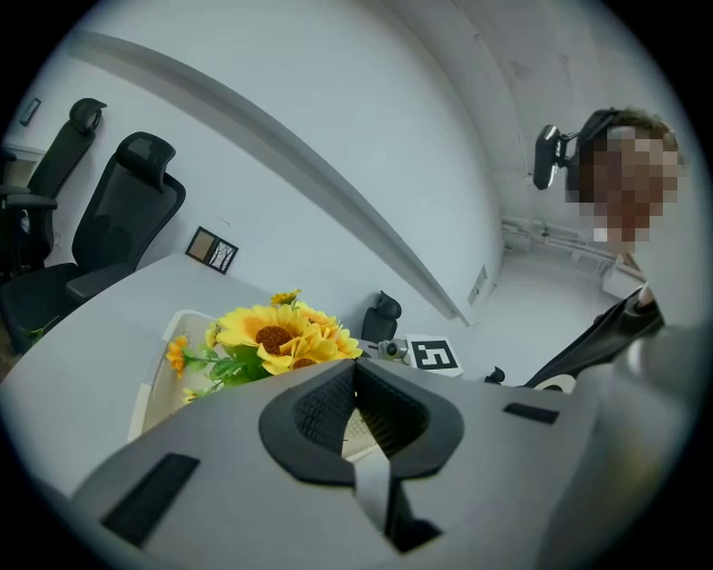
Operator: Estimate the camera's range to the spot at 439,141. In centimeters, please.
Robot: 97.4 cm
Operator: Tell me how far into the scene the spot at 281,252 sits, measured from the camera. In centimeters, please.
Robot: 84.2 cm
Operator: camera to the spot at 238,159 distance pls
In centimeters, please.
Robot: 58.1 cm
Operator: Depth difference? the spot at 462,344 vs. the spot at 411,237. In centimeters, please.
Robot: 129.3 cm
Operator: What distance separates the spot at 301,274 from the camera? In centimeters, please.
Robot: 94.0 cm
Operator: What is the distance between the spot at 238,159 and the spot at 302,207, measured point to point? In centimeters, please.
Robot: 39.4 cm
